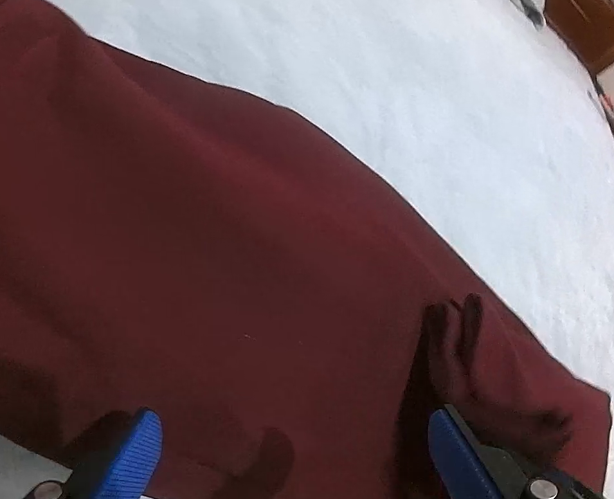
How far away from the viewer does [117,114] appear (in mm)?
164

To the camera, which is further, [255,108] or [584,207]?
[584,207]

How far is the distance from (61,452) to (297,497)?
0.100 m

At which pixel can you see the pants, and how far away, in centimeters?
(141, 224), 15.3 centimeters

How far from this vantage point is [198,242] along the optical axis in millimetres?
163

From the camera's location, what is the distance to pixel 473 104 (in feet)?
1.387

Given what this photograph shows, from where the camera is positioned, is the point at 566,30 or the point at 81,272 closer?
the point at 81,272

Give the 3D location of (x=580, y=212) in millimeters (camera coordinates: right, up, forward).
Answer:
(410, 68, 492)

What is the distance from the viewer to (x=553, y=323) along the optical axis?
1.073 ft

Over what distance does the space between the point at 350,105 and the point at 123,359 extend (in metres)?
0.240

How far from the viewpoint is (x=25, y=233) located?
0.416 feet

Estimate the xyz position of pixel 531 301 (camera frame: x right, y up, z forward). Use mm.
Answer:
(204, -41, 317)

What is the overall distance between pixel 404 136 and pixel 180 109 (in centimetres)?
18.8

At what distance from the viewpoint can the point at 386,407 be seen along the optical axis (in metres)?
0.182

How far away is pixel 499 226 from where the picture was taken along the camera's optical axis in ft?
1.094

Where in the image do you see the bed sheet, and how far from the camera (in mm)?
(359, 57), 333 mm

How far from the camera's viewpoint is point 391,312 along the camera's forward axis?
201 millimetres

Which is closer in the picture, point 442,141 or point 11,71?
point 11,71

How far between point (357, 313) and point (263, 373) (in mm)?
58
